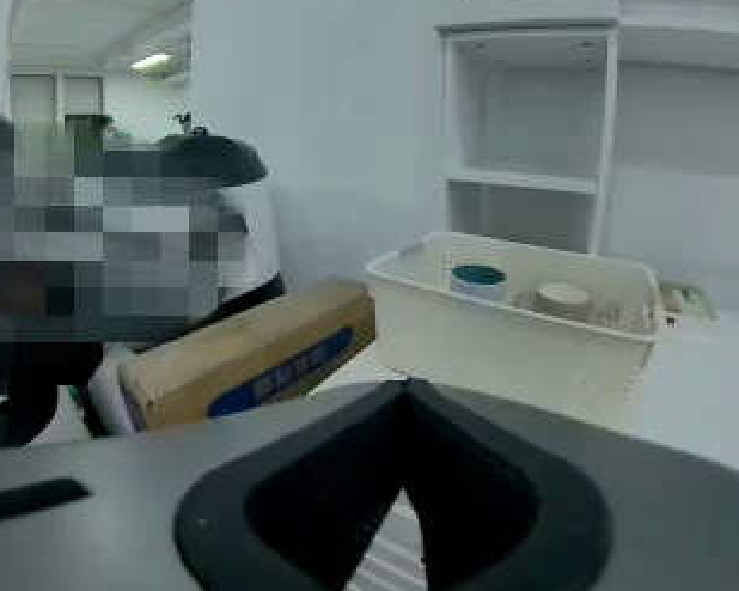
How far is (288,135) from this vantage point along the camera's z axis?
3.662ft

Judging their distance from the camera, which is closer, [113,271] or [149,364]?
[113,271]

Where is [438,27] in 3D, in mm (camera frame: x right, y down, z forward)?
(109, -443, 486)

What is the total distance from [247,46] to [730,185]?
1515mm

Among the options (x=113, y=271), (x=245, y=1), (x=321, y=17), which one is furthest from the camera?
(x=245, y=1)

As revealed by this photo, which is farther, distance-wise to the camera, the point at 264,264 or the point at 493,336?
the point at 264,264

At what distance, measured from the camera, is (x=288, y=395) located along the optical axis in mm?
801

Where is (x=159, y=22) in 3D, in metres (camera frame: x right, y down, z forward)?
(-2.644, -3.049, 3.245)

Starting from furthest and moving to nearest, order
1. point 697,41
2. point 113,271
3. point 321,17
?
point 321,17 → point 697,41 → point 113,271

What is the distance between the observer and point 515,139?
0.70 m

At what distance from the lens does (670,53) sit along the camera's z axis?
0.41m

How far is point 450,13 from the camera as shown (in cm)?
46.1

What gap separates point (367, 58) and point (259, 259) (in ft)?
2.09

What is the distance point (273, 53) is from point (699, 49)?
3.943ft

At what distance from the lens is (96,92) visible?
13.937ft

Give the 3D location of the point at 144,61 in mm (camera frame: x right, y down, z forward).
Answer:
(-3285, -3066, 4007)

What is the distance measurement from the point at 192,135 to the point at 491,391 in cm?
81.3

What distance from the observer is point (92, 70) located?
4031mm

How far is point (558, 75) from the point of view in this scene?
1.952 feet

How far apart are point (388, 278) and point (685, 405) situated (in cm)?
42.7

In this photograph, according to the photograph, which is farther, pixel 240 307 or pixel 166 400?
pixel 240 307

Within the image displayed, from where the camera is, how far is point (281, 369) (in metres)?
0.77

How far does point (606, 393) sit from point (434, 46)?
2.717 ft
